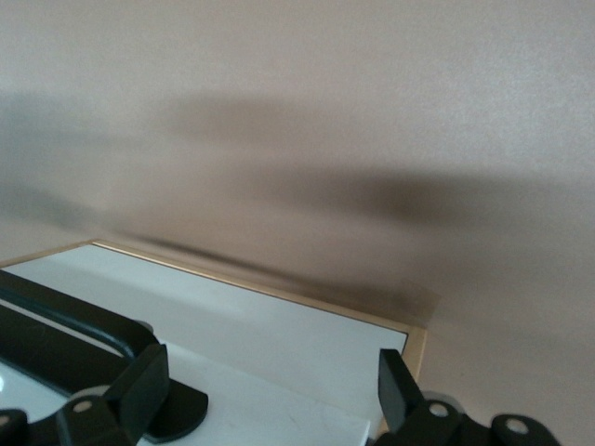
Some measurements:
How far is the handle located at x=65, y=324 away from point x=335, y=156? Write numbers in words. nineteen centimetres
How far is point x=259, y=415 away from point x=148, y=82? Write numbers in words. twenty-eight centimetres
How far is point x=158, y=177 away from point x=296, y=303? Write numbers in words. seventeen centimetres
How far is point x=272, y=277 away from point x=466, y=83? Write numbers in words. nineteen centimetres
the depth at the handle located at x=65, y=324? Write numbers in words. nineteen centimetres
Which is closer: point x=466, y=83, point x=296, y=303? point x=466, y=83
Please determine whether point x=335, y=156 is closer to the camera than point x=158, y=177. yes
